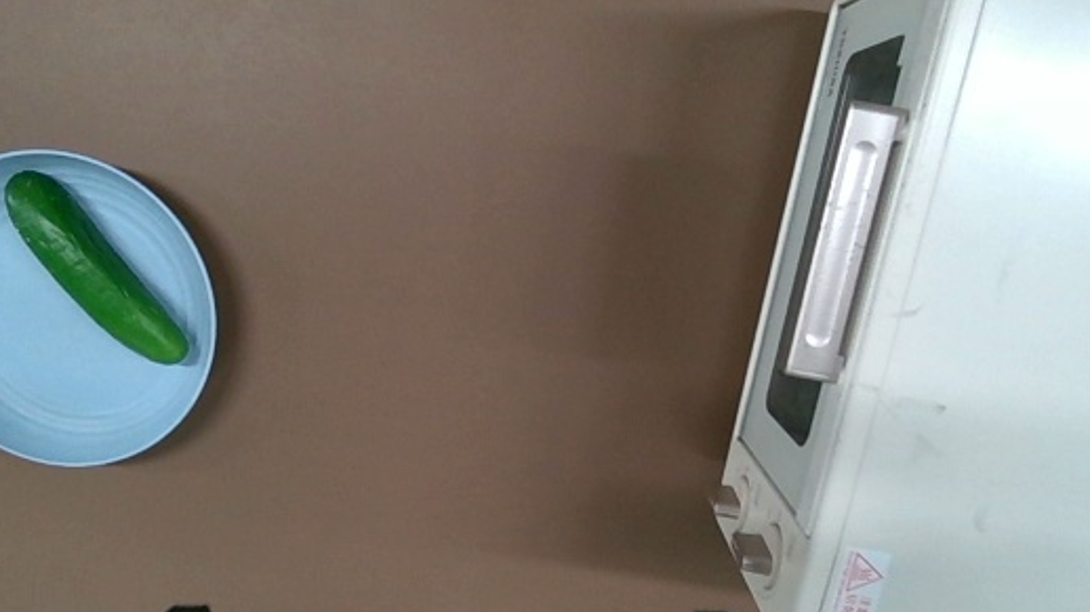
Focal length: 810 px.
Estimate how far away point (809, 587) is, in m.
0.40
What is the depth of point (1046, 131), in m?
0.35
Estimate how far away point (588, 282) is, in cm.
58.4
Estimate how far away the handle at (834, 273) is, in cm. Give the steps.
Real size ≈ 13.1 cm
Opposite edges: (808, 377), (878, 106)
Apparent size = √((878 - 808)² + (377 - 106)²) = 280 px
Distance from the camera = focal length × real size / apparent size = 810 × 13.1 / 280 = 37.9 cm
